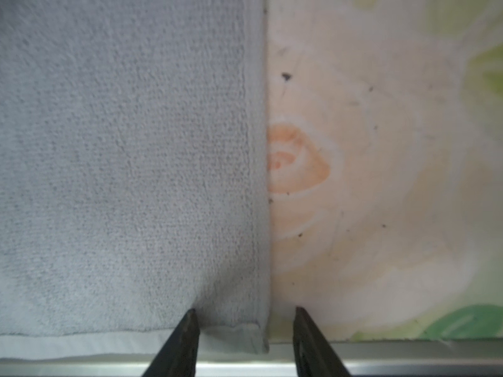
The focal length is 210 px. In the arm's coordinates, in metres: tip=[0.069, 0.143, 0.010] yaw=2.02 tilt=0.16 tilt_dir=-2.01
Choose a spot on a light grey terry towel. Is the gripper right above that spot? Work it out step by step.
Light grey terry towel: at (109, 228)
Where the gripper would land: (243, 316)
Offset right in the picture ≈ -0.056 m
Offset up in the picture ≈ 0.039 m
Picture right, in the arm's axes = (cos(yaw), sin(yaw)) = (cos(2.02), sin(2.02)) = (-0.434, 0.901)
Picture up, in the arm's axes = (-sin(yaw), cos(yaw)) = (-0.901, -0.434)
Move = offset right × picture right + offset up × picture up = -0.056 × (-0.434, 0.901) + 0.039 × (-0.901, -0.434) = (-0.011, -0.067) m
Target = tip + move = (0.069, 0.143) + (-0.011, -0.067) = (0.058, 0.076) m
Length of the move = √((-0.011)² + (-0.067)²) = 0.068 m
Lined up (within 0.02 m)? 0.068 ≥ 0.02, so no
